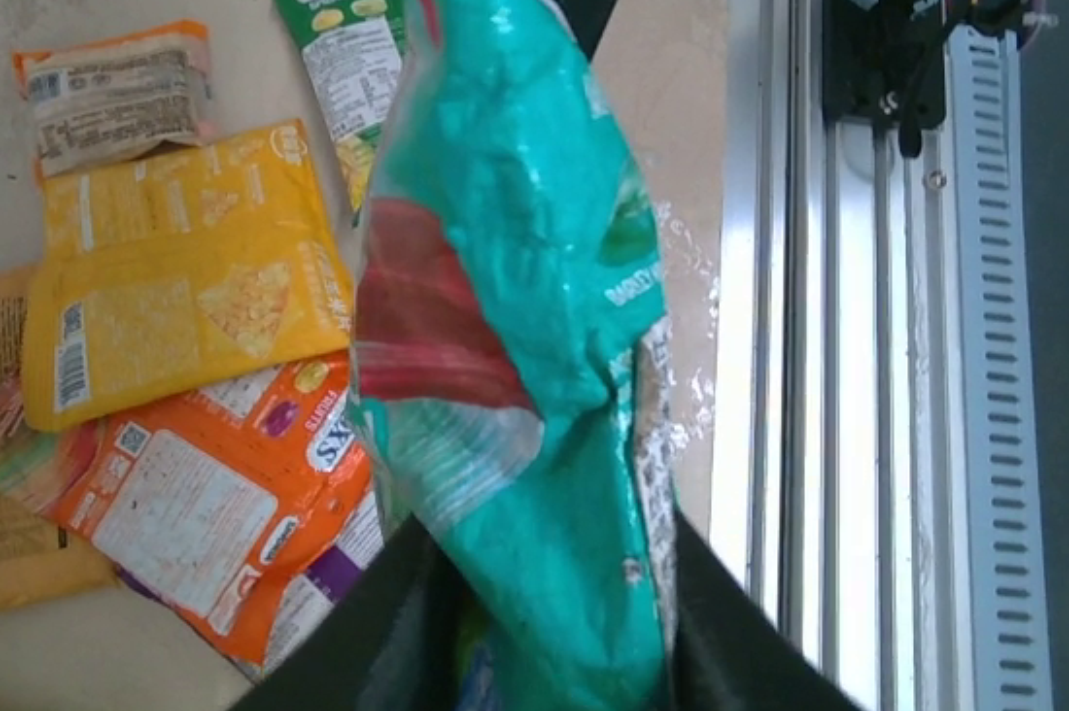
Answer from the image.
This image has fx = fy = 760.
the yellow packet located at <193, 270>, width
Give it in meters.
0.14

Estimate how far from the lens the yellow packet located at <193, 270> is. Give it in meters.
0.35

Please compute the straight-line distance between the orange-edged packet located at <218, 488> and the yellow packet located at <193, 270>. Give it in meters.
0.10

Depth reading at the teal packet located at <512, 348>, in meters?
0.06

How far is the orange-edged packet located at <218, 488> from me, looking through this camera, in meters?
0.32

